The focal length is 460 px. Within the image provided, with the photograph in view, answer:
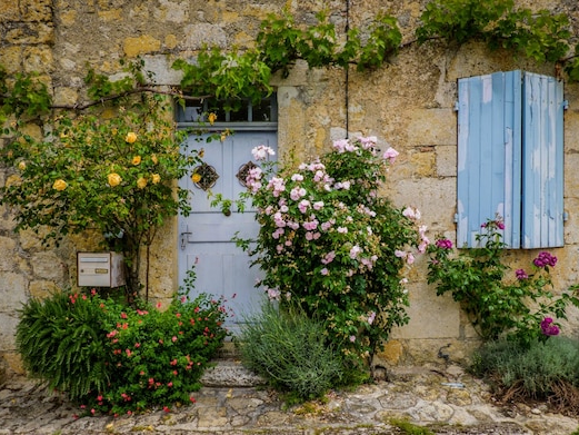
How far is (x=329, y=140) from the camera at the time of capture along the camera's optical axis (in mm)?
3879

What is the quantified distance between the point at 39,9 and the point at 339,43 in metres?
2.47

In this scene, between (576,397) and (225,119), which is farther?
(225,119)

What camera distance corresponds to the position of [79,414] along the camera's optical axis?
10.4ft

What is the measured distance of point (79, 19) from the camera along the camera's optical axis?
3.92m

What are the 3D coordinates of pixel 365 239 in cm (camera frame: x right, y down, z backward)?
(52, 15, -320)

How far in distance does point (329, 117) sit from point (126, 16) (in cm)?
189

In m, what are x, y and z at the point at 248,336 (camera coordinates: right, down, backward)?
(-0.31, 0.89, -3.48)

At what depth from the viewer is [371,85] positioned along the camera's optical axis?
152 inches

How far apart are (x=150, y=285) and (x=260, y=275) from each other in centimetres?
92

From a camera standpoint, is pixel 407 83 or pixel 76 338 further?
pixel 407 83

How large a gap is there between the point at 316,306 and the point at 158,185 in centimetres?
156

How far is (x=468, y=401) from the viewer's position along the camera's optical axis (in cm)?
321

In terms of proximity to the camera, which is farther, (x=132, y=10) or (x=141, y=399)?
(x=132, y=10)

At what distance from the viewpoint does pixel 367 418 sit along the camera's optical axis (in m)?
2.99

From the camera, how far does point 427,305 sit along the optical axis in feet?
12.6

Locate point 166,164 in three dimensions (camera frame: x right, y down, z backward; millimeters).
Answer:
(-910, -394, -3470)

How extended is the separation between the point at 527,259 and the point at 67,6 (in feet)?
14.3

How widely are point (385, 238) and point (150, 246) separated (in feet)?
6.35

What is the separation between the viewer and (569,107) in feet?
12.5

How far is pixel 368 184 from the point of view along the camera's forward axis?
3.58 metres
